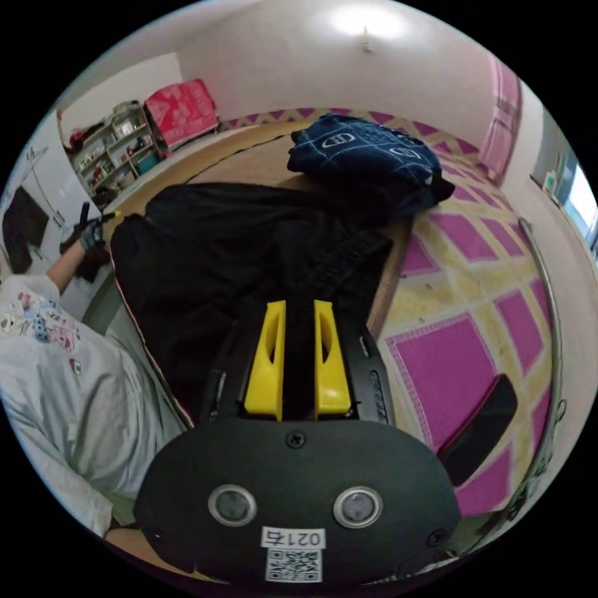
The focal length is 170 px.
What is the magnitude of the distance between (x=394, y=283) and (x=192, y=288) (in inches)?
13.55

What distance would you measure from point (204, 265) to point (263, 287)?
14.2 centimetres

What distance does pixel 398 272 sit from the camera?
0.886 ft

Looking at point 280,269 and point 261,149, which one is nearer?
point 280,269

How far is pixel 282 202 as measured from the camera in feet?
1.216

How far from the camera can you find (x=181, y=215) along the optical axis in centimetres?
42.3

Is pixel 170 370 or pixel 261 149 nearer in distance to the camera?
pixel 170 370

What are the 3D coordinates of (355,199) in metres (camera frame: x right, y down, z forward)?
(0.111, -0.207, 0.307)

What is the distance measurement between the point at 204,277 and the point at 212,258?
0.047 m

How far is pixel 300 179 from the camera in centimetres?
44.9

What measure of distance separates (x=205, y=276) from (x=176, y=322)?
95 mm

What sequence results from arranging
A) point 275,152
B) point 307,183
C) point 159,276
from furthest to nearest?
1. point 275,152
2. point 307,183
3. point 159,276

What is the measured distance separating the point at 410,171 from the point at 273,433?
0.397 meters

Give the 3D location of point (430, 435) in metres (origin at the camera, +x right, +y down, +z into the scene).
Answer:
(0.168, 0.170, 0.150)

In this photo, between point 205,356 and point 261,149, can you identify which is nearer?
point 205,356

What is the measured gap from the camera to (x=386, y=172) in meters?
0.255

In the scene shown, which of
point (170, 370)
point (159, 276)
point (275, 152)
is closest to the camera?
point (170, 370)

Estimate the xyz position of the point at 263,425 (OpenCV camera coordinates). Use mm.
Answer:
(-12, 39, 47)

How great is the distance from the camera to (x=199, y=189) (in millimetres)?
501

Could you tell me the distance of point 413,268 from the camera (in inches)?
10.78

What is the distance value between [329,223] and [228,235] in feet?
0.677

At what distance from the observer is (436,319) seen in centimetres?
22.6

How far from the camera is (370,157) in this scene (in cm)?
26.0
